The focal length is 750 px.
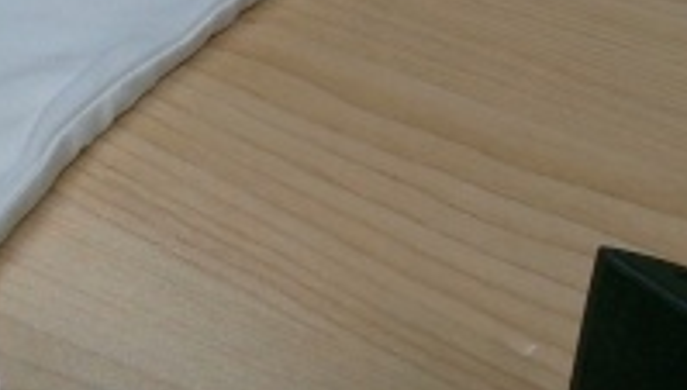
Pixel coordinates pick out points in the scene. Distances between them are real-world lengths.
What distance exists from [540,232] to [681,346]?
0.287 feet

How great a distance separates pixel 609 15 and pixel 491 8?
0.036m

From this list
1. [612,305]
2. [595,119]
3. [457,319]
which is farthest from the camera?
[595,119]

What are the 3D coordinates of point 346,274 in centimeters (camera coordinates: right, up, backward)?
(0.0, -1.6, -15.5)

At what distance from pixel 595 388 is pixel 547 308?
0.191ft

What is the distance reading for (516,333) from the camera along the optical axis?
0.153 meters

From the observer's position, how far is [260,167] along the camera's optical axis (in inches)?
6.80

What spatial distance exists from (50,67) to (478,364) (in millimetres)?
122

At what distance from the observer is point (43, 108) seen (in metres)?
0.167

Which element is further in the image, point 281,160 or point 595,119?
point 595,119

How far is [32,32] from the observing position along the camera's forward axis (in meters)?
0.189

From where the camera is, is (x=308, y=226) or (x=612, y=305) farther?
(x=308, y=226)

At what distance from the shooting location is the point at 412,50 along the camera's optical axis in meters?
0.214

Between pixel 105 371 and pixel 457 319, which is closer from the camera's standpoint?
pixel 105 371

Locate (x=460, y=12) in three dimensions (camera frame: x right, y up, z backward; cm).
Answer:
(3.3, 5.3, -23.2)

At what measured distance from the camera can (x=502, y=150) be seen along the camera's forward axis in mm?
191

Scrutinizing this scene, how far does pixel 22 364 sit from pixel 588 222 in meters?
0.125

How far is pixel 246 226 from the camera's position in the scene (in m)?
0.159

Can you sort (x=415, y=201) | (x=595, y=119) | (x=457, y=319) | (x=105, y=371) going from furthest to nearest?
(x=595, y=119) > (x=415, y=201) > (x=457, y=319) > (x=105, y=371)

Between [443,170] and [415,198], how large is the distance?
12 millimetres

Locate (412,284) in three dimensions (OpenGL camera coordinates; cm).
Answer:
(1.3, -1.8, -15.7)

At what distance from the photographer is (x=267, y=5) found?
0.219 metres

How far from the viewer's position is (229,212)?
16.2cm
